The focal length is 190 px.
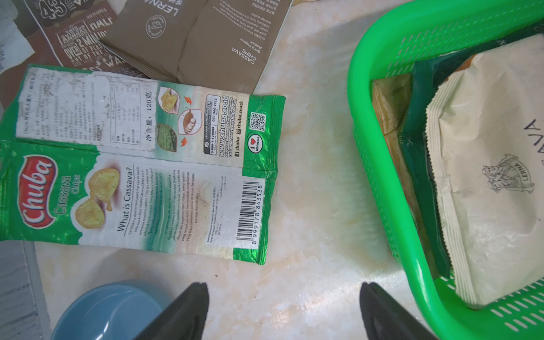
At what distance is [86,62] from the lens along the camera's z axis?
222mm

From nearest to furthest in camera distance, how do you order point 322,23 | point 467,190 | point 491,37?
point 467,190
point 491,37
point 322,23

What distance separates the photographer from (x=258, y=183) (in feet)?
0.723

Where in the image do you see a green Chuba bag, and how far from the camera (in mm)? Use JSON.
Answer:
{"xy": [140, 165], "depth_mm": 215}

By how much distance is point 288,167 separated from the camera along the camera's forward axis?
231mm

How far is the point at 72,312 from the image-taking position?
0.180 metres

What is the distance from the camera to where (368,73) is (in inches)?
5.78

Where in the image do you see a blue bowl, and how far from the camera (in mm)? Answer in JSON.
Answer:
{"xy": [112, 309], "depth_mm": 206}

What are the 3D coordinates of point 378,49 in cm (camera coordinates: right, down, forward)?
(7.9, -9.5, 15.0)

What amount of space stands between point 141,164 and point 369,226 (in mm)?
272

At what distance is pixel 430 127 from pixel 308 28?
18.6 cm

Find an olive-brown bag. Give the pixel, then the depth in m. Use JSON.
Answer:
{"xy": [191, 38], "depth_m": 0.213}

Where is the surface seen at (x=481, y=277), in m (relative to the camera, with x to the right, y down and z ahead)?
(0.166, 0.075, 0.154)

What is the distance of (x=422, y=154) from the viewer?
18.0 centimetres

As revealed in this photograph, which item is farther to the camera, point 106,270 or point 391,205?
point 106,270

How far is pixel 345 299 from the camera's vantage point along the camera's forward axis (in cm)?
21.8

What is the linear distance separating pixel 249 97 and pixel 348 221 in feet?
0.581

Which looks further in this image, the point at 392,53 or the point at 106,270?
the point at 106,270

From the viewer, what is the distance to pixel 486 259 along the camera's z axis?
0.502 ft

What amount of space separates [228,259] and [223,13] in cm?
26.5

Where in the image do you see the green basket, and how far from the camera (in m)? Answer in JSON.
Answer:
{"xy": [380, 148], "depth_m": 0.139}
